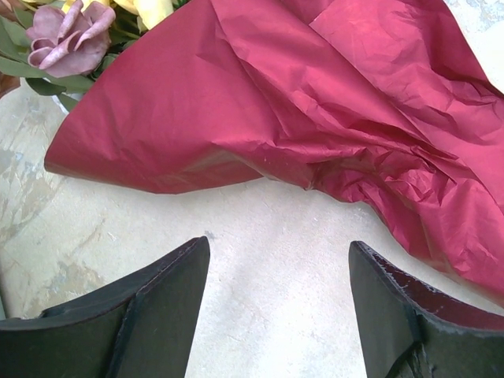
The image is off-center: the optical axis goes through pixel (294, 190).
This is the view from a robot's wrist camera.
Along the camera's axes (x right, y down, z forward), how many cm is the pink bloom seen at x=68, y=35 from the gripper's fingertips in x, in y, and in z? Make each value positive if it lies on that axis's positive side of the fingertips.
[-12.6, -11.6, 5.1]
